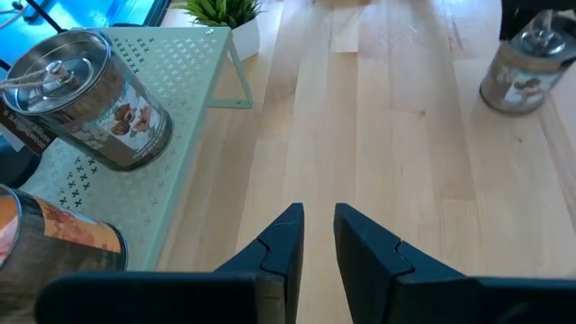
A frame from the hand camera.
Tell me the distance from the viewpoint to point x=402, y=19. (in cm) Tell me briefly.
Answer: Seen from the camera, point x=402, y=19 lies at a depth of 49.7 cm.
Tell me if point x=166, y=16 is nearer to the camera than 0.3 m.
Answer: no
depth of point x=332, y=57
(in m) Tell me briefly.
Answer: The distance from the camera to point x=332, y=57 is 0.479 m.
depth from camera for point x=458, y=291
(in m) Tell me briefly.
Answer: From the viewpoint of this photo, point x=458, y=291 is 0.038 m away.
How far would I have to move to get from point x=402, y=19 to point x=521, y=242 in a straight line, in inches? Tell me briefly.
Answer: The distance separating point x=402, y=19 and point x=521, y=242 is roughly 15.2 in.
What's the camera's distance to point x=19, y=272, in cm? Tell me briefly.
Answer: In camera coordinates, point x=19, y=272 has a depth of 14.7 cm.
